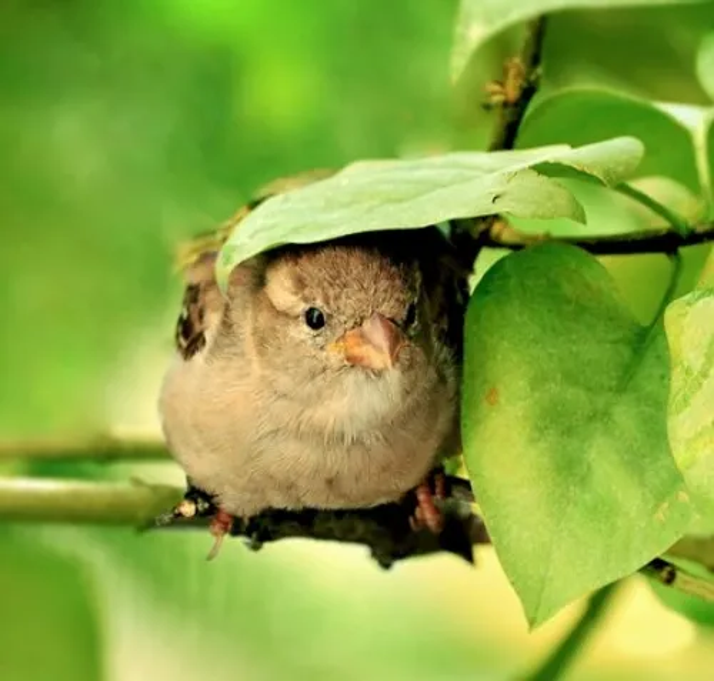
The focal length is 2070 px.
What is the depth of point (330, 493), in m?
0.46
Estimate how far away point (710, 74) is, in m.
0.41
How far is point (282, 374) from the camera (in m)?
0.46
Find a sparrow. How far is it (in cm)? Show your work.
Location: (319, 376)
Edge pixels: (176, 458), (464, 287)
Span in the image = sqrt((464 - 176)**2 + (458 - 287)**2) = 335 px
Physical span ~ 7.4 cm
Depth = focal length * physical span / span in the image = 2070 * 7.4 / 335 = 45.7 cm
